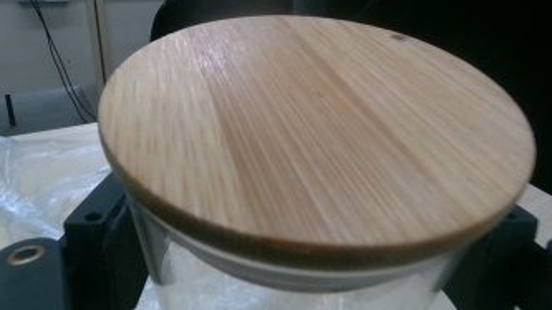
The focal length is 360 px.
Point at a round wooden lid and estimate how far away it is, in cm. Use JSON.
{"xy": [312, 140], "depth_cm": 5.8}
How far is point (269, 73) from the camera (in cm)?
7.4
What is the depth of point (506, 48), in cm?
104.9
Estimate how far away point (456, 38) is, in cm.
118.5
